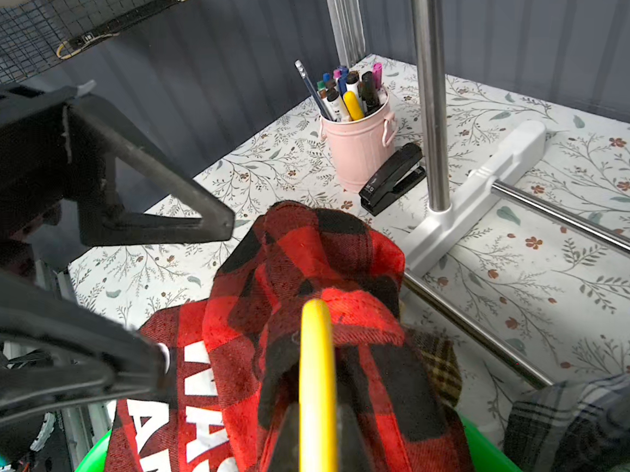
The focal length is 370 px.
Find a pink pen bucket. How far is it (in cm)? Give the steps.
Pixel: (360, 140)
Endpoints: (331, 157), (394, 138)
Size in pixels = √((394 − 331)² + (157 − 138)²) = 66 px
Actual size ≈ 8.6 cm
Distance from the camera = focal length × actual size / size in pixels = 370 × 8.6 / 66 = 48.2 cm
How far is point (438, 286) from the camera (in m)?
0.40
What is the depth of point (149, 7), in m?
0.45
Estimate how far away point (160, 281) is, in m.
0.53
